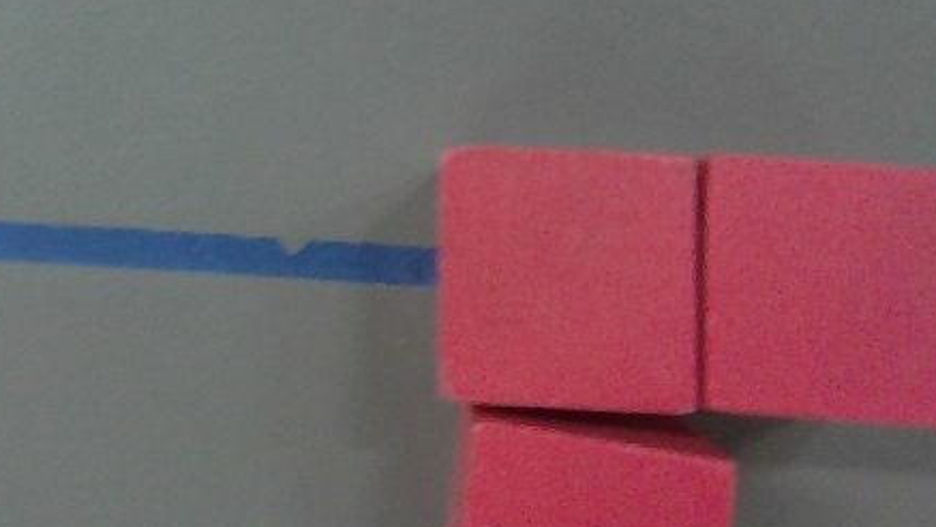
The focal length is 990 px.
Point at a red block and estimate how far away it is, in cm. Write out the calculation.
Pixel: (838, 260)
Edge pixels: (829, 418), (845, 164)
Size in the image = √((845 - 829)² + (418 - 164)²) = 255 px
Actual size ≈ 4.8 cm
Distance from the camera = focal length · actual size / size in the image = 990 · 4.8 / 255 = 18.6 cm
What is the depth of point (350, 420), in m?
0.240
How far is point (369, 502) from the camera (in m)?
0.238
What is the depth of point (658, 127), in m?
0.243
